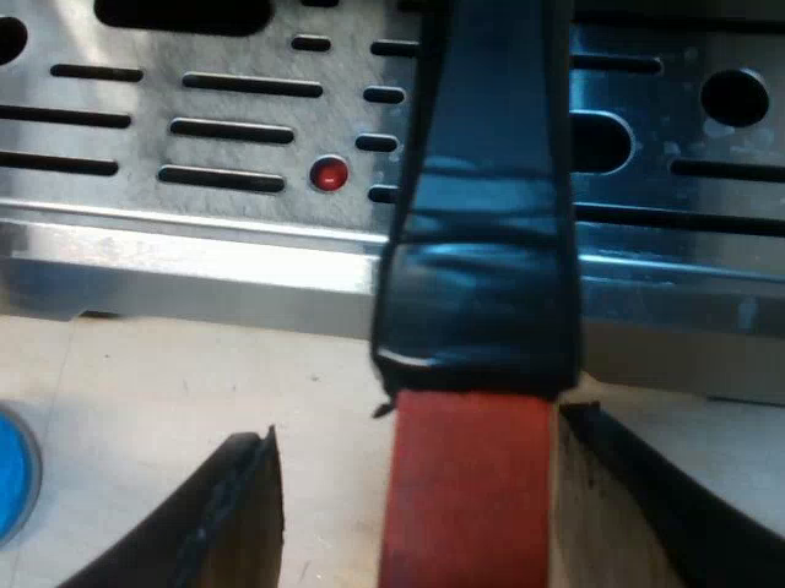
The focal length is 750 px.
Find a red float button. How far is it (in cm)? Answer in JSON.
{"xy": [328, 173], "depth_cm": 21.7}
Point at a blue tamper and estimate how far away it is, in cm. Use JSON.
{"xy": [10, 472], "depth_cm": 23.7}
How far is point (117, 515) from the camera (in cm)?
24.4
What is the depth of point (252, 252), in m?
0.211
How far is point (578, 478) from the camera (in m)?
0.109
